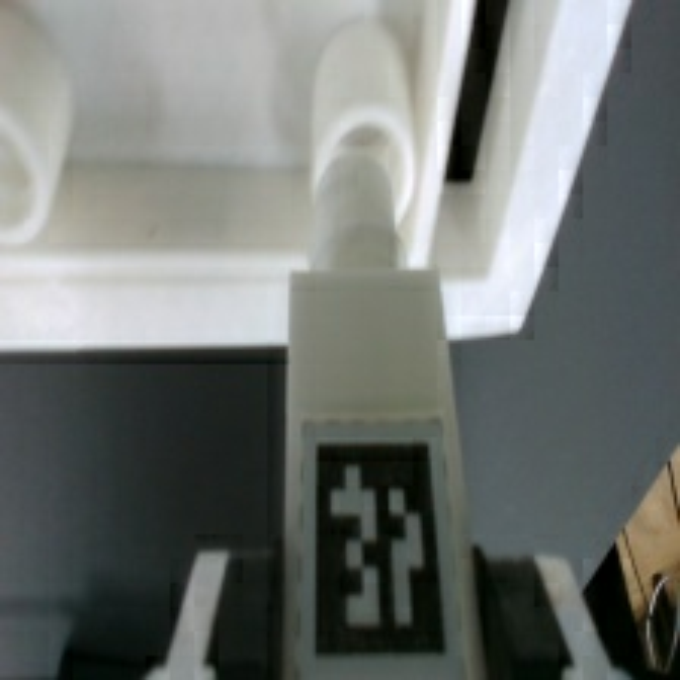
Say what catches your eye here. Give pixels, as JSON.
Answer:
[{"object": "standing leg", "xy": [359, 168]}, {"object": "held leg", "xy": [371, 426]}]

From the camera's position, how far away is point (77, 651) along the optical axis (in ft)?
1.29

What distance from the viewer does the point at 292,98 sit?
0.17m

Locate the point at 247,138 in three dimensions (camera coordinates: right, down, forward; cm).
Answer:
(-3.5, -4.0, 17.4)

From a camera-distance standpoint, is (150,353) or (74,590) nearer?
(150,353)

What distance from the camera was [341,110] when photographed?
14.4 cm

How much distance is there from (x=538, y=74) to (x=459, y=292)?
0.05 meters

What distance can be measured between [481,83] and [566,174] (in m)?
0.04

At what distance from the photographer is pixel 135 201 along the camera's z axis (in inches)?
6.73

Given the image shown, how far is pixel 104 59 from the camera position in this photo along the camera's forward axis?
0.16m

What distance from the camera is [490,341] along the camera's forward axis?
0.24 metres

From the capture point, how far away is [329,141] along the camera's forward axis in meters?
0.15

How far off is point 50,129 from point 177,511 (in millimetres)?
179

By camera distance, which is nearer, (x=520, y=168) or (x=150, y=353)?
(x=520, y=168)

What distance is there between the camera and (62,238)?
0.540 feet

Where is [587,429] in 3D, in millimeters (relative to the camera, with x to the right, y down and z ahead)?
(142, 31, 282)

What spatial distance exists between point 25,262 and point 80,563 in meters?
0.20

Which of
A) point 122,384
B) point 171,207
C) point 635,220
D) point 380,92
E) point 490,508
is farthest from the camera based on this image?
point 490,508
